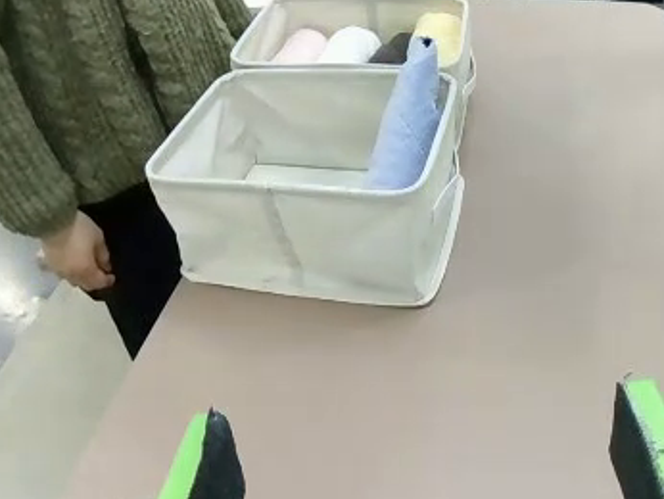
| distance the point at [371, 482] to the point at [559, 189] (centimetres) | 41.6 |
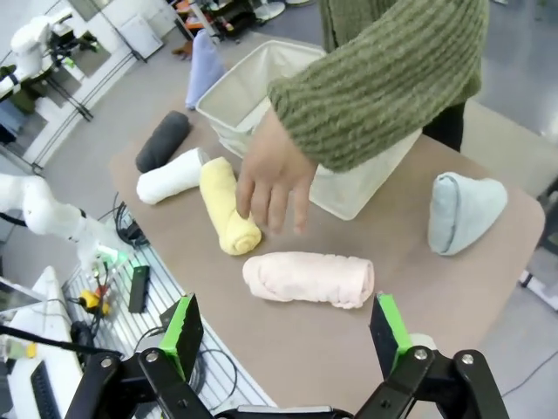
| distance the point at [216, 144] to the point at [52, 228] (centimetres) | 55.3 |
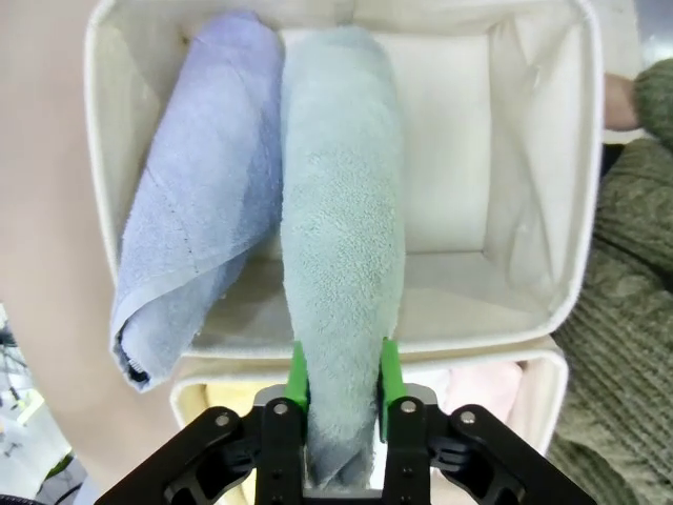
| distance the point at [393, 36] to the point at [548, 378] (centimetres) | 29.3 |
